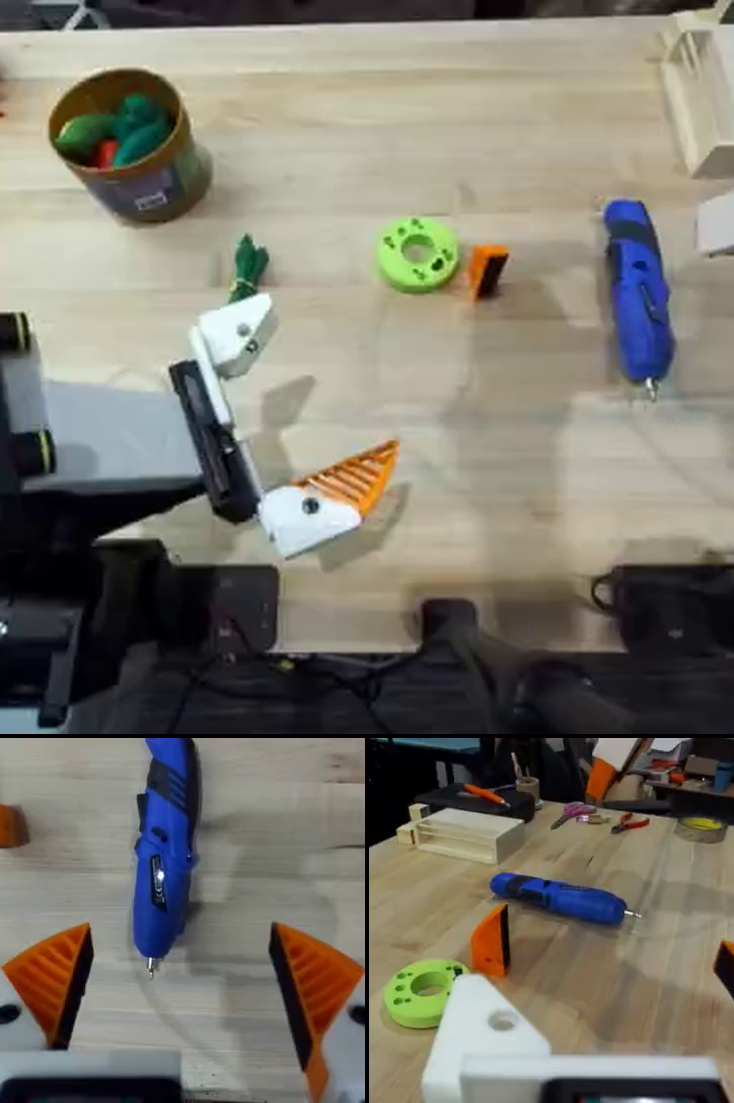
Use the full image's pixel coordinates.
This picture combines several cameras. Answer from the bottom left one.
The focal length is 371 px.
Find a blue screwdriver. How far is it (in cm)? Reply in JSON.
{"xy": [164, 849], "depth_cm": 32.6}
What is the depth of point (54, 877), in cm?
37.6
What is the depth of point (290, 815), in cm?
35.6
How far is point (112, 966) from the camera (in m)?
0.39
